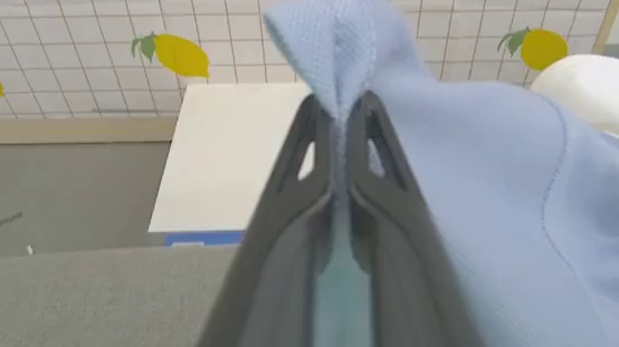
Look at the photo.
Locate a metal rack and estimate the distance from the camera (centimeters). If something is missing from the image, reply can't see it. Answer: can't see it
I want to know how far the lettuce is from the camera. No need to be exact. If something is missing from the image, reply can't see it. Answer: can't see it
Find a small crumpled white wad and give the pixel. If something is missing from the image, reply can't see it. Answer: can't see it
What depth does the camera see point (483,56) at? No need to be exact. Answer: approximately 87 centimeters
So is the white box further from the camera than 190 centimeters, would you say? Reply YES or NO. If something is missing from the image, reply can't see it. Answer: NO
